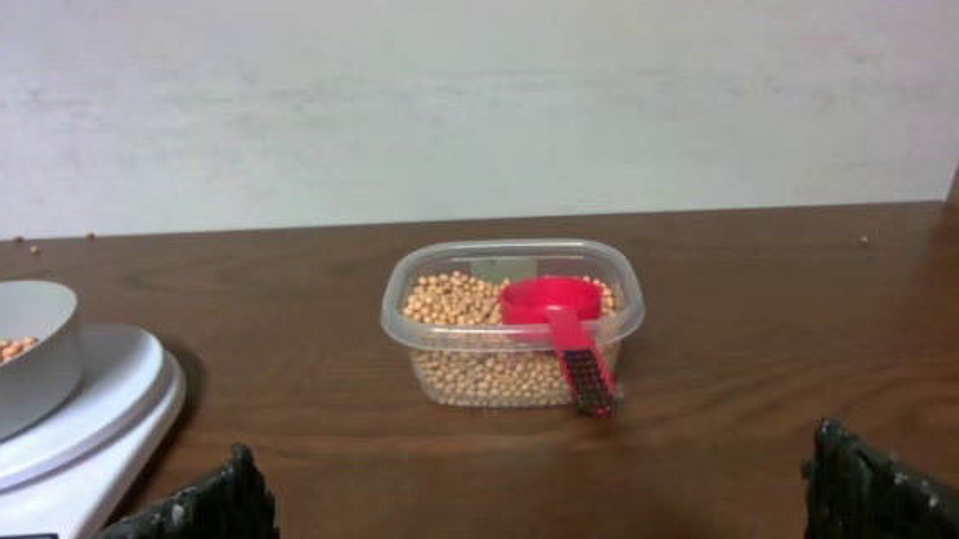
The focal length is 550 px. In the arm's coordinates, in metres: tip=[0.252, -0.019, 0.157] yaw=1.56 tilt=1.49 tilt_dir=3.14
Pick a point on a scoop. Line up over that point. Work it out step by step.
Scoop: at (557, 293)
Spot straight below the gripper: below the picture
Offset right in the picture ≈ 0.018 m
Offset up in the picture ≈ 0.258 m
Picture right, in the arm's axes = (cos(yaw), sin(yaw)) = (cos(1.56), sin(1.56)) = (0.011, 1.000)
Picture up, in the arm's axes = (-sin(yaw), cos(yaw)) = (-1.000, 0.011)
Move = offset right · picture right + offset up · picture up = 0.018 · (0.011, 1.000) + 0.258 · (-1.000, 0.011) = (-0.258, 0.021) m
Goal = tip + move = (0.252, -0.019) + (-0.258, 0.021) = (-0.006, 0.002) m
Distance to move = √((-0.258)² + 0.021²) = 0.259 m
Lined up to begin with (within 0.02 m)? 0.259 ≥ 0.02, so no
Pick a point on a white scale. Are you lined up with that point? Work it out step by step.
White scale: at (66, 465)
Spot straight below the gripper: below the picture
Offset right in the picture ≈ -0.245 m
Offset up in the picture ≈ 0.138 m
Picture right, in the arm's axes = (cos(yaw), sin(yaw)) = (cos(1.56), sin(1.56)) = (0.011, 1.000)
Picture up, in the arm's axes = (-sin(yaw), cos(yaw)) = (-1.000, 0.011)
Move = offset right · picture right + offset up · picture up = -0.245 · (0.011, 1.000) + 0.138 · (-1.000, 0.011) = (-0.141, -0.243) m
Goal = tip + move = (0.252, -0.019) + (-0.141, -0.243) = (0.111, -0.262) m
Distance to move = √((-0.141)² + (-0.243)²) = 0.281 m
Lined up (within 0.02 m)? 0.281 ≥ 0.02, so no
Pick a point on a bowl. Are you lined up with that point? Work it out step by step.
Bowl: at (32, 304)
Spot straight below the gripper: below the picture
Offset right in the picture ≈ -0.311 m
Offset up in the picture ≈ 0.226 m
Picture right, in the arm's axes = (cos(yaw), sin(yaw)) = (cos(1.56), sin(1.56)) = (0.011, 1.000)
Picture up, in the arm's axes = (-sin(yaw), cos(yaw)) = (-1.000, 0.011)
Move = offset right · picture right + offset up · picture up = -0.311 · (0.011, 1.000) + 0.226 · (-1.000, 0.011) = (-0.229, -0.309) m
Goal = tip + move = (0.252, -0.019) + (-0.229, -0.309) = (0.023, -0.328) m
Distance to move = √((-0.229)² + (-0.309)²) = 0.385 m
Lined up (within 0.02 m)? 0.385 ≥ 0.02, so no
